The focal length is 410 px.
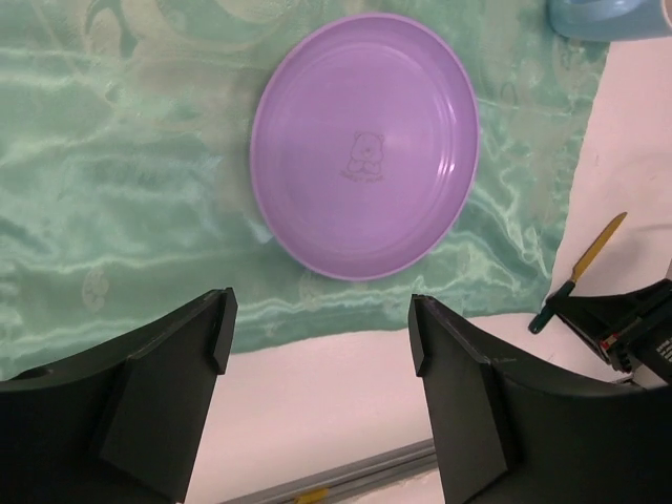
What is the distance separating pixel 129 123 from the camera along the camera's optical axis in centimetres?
25.9

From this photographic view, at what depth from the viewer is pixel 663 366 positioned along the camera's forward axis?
39.8 centimetres

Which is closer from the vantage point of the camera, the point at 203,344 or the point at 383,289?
the point at 203,344

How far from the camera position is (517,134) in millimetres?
396

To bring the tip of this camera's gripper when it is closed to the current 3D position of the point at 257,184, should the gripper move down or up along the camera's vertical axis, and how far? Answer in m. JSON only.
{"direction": "up", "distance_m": 0.069}

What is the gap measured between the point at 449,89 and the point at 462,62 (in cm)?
3.1

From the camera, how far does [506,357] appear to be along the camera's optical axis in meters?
0.087

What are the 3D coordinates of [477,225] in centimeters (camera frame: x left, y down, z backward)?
(-14.0, -3.0, -40.8)

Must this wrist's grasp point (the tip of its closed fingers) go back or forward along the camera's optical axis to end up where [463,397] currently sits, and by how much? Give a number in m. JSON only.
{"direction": "back", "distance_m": 0.057}

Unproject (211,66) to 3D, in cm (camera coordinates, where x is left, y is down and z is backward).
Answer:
(8.1, -12.4, -26.8)

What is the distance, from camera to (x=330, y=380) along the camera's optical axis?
39.5cm

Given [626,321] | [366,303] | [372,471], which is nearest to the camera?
[366,303]

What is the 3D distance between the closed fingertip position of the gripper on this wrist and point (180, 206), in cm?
17.9

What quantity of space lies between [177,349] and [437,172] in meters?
0.306

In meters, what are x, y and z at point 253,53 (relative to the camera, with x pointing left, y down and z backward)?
(0.056, -0.137, -0.276)

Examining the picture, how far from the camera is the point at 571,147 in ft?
1.430

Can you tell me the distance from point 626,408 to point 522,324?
502mm

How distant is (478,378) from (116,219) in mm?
263

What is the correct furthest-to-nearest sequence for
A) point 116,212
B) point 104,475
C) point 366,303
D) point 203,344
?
point 366,303, point 116,212, point 203,344, point 104,475

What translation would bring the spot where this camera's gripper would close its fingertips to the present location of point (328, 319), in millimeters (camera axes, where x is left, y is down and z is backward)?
(1, 39, -210)

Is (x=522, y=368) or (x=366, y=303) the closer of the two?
(x=522, y=368)

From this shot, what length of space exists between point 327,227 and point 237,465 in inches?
9.50

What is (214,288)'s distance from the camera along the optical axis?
0.312 meters

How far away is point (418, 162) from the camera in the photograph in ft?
1.165

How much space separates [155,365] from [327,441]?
14.51 inches

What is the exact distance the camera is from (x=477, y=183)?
0.390 metres
